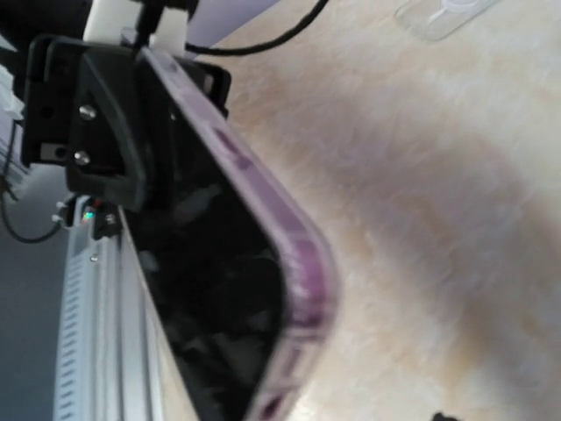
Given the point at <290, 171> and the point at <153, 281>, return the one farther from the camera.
point at <290, 171>
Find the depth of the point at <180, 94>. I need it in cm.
13.0
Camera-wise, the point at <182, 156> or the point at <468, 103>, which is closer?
point at <182, 156>
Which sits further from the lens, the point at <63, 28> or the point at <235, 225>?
point at <63, 28>
